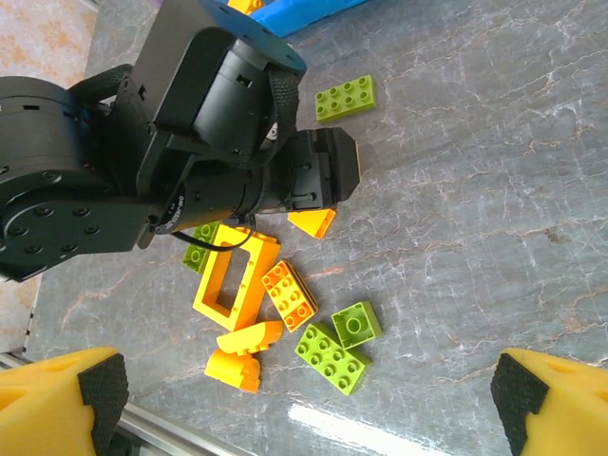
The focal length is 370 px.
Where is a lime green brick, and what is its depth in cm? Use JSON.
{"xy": [357, 327], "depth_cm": 32.5}
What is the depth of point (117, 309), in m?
0.519
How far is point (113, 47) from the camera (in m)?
0.660
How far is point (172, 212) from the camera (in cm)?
19.8
